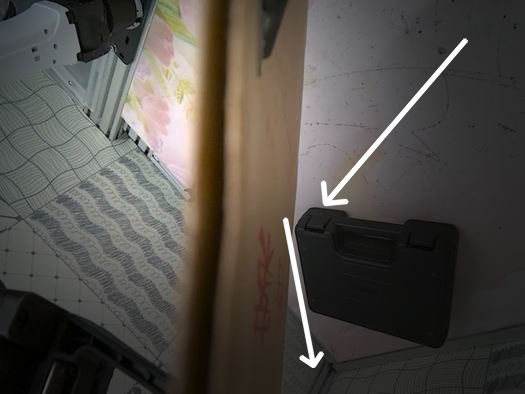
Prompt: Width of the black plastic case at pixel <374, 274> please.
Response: 226 millimeters

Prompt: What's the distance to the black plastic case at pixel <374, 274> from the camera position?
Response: 554 millimeters

